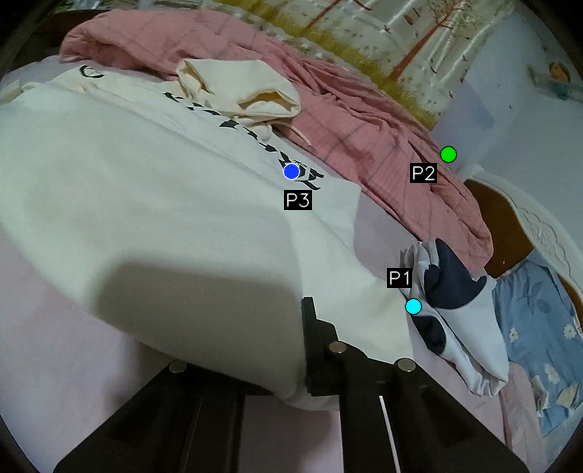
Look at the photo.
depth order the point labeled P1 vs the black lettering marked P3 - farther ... The black lettering marked P3
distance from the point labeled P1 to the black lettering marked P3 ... 26.4 cm
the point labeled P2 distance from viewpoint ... 103.0 cm
